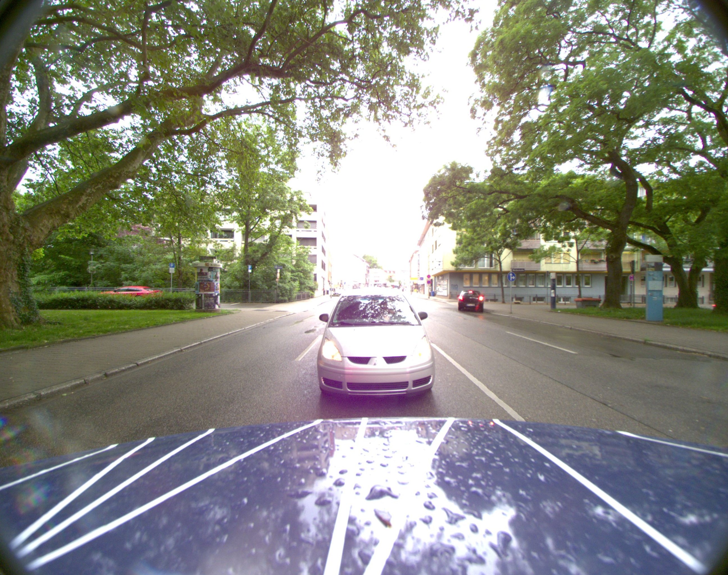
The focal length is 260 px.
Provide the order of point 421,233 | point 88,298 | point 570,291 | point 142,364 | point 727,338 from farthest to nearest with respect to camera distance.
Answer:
1. point 421,233
2. point 570,291
3. point 88,298
4. point 727,338
5. point 142,364

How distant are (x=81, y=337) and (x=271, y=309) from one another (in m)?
12.1

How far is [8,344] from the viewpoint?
6095mm

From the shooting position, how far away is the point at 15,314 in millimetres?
7068

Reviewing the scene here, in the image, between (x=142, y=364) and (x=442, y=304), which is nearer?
(x=142, y=364)

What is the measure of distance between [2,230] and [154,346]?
4.89 metres

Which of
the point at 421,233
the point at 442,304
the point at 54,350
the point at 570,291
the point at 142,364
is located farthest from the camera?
the point at 421,233

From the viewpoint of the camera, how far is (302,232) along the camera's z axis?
45.9 metres

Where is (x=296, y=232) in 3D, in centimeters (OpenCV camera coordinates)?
(-1213, -1010, 4467)

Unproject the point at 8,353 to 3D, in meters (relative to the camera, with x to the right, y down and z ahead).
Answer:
(-7.94, 1.41, 5.68)

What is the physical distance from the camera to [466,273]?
3476 cm

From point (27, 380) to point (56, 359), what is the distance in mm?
1426

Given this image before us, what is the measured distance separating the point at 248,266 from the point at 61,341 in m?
19.0

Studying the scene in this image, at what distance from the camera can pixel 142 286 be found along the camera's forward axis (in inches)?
964

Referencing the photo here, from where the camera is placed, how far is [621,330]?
9.83 meters

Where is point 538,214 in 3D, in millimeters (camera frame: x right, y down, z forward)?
(12376, -5377, 18264)

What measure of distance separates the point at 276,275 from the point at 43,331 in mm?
18466

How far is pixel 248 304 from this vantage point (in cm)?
2235

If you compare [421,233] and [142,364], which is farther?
[421,233]

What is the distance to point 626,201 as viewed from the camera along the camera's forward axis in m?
13.9

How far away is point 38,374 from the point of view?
16.1 ft

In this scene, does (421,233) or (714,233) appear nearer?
(714,233)

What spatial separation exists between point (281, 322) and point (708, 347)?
14.8 m
